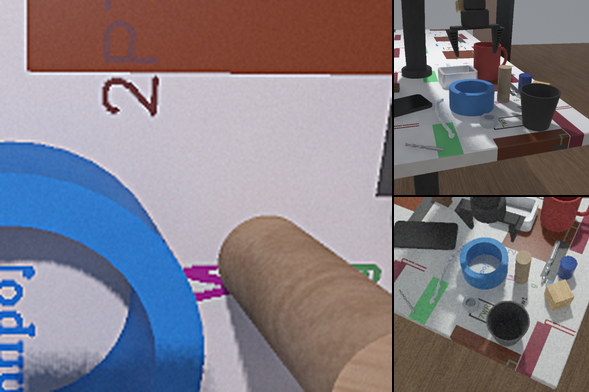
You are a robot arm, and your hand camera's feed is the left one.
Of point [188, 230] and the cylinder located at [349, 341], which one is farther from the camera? I'd go with point [188, 230].
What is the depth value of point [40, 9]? Somewhere near 18.5 centimetres.
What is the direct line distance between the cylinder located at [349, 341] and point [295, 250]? Roughly 4.8 centimetres in a straight line.
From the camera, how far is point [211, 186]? Roughly 21.0 centimetres from the viewpoint.
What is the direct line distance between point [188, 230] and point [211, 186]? About 1.6 centimetres apart.
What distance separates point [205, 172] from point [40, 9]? That's roughly 7.1 centimetres.
